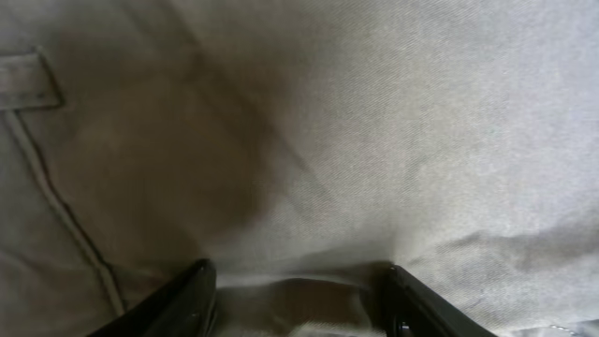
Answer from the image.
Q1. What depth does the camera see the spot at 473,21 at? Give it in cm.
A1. Approx. 9.8 cm.

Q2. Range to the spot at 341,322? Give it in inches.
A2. Approx. 4.1 in.

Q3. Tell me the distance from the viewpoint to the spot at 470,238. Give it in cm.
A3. Approx. 11.1 cm.

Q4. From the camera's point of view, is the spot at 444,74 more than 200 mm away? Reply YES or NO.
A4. NO.

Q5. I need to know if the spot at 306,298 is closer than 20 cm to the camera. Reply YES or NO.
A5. YES.

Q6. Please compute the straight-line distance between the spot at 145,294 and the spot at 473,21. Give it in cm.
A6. Approx. 13.7 cm.

